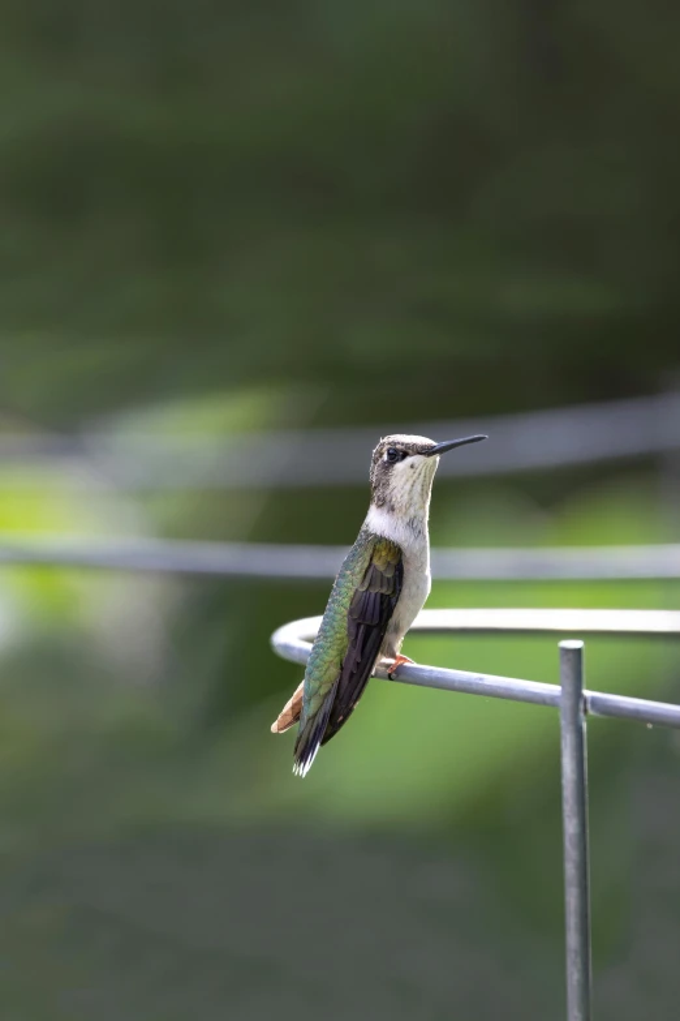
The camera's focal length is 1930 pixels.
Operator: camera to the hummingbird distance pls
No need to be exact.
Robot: 42 centimeters
